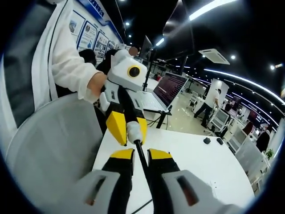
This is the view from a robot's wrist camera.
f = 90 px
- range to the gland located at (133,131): 0.120 metres
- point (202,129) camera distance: 2.677 metres
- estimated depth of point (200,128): 2.735 metres
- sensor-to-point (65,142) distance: 0.204 metres
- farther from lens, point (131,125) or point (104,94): Point (104,94)
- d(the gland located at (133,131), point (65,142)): 0.253 metres
